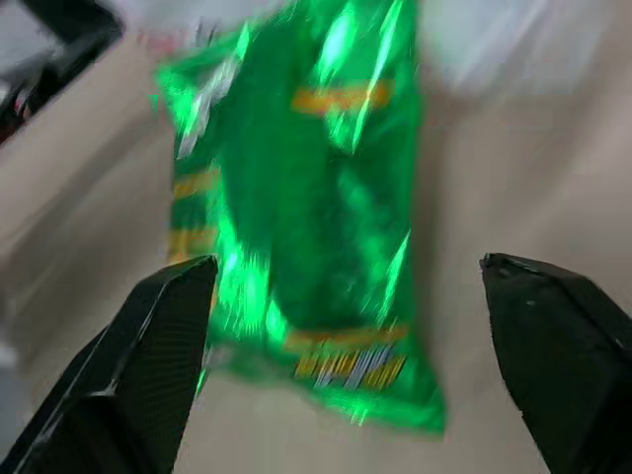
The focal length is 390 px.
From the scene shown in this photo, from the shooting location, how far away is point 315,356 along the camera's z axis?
13.5cm

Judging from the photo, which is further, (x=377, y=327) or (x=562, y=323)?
(x=377, y=327)

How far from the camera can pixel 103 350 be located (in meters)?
0.060

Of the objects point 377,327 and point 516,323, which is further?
point 377,327

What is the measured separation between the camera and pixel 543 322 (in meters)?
0.070

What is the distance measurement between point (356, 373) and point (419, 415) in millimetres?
23

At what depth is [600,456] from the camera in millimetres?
61

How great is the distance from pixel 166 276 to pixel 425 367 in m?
0.094

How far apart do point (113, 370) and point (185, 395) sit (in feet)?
0.072

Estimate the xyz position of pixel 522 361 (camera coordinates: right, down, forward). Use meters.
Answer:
(0.043, 0.025, 0.078)

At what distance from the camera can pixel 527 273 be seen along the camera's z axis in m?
0.077

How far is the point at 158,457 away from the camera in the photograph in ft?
0.214

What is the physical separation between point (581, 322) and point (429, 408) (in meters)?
0.073

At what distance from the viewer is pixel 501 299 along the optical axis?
0.287 feet

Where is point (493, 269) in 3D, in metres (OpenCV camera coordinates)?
(0.044, 0.008, 0.093)

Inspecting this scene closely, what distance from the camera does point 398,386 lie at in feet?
0.421

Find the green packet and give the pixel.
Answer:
[305,197]
